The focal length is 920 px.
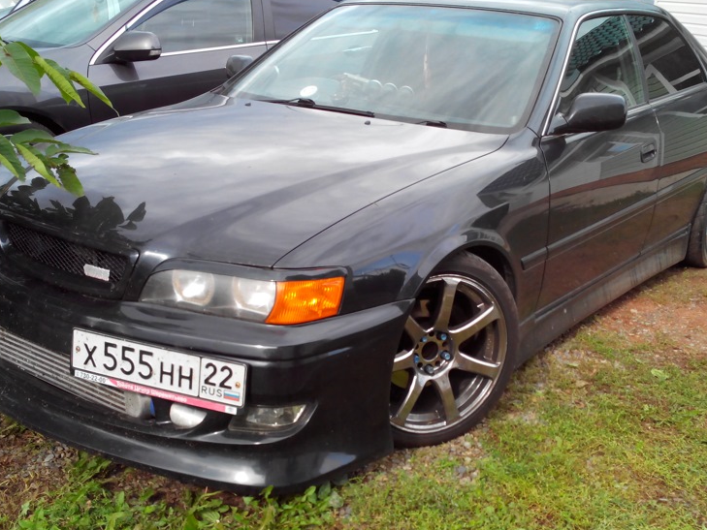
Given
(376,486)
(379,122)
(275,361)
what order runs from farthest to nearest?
(379,122) → (376,486) → (275,361)

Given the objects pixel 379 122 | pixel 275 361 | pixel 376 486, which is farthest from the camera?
pixel 379 122

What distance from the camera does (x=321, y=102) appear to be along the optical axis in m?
4.06

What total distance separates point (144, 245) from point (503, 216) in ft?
4.41

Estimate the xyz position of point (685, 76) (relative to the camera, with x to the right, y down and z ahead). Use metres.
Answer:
(1.82, -1.04, 5.09)

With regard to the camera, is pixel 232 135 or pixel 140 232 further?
pixel 232 135

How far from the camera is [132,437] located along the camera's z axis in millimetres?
2754

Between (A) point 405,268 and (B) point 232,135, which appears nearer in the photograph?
(A) point 405,268

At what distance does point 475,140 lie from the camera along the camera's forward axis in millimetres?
3589

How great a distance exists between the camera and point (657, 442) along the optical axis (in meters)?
3.51

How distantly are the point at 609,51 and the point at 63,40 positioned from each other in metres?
3.67

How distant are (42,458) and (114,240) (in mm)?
918

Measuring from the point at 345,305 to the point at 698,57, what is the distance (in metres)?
3.53

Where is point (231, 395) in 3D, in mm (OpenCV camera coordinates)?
(-349, 374, 2605)

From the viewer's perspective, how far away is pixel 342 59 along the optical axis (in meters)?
4.25

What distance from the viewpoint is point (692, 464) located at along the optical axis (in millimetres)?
3365

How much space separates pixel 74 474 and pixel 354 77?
6.89 feet

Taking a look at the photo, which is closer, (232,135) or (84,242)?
(84,242)

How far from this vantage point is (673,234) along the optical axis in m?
5.03

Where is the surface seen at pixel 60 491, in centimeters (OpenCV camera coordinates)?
(-95, 74, 296)

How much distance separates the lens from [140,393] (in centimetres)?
272

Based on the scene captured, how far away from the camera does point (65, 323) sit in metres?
2.76

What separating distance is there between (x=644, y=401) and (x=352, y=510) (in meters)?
1.52
